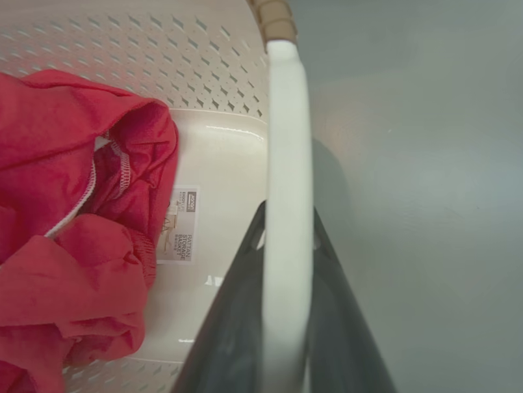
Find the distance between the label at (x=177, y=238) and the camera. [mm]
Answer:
Its depth is about 215 mm.
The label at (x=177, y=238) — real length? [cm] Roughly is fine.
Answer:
Estimated 5 cm.
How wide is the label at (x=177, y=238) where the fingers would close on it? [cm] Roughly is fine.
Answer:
It's about 2 cm across.
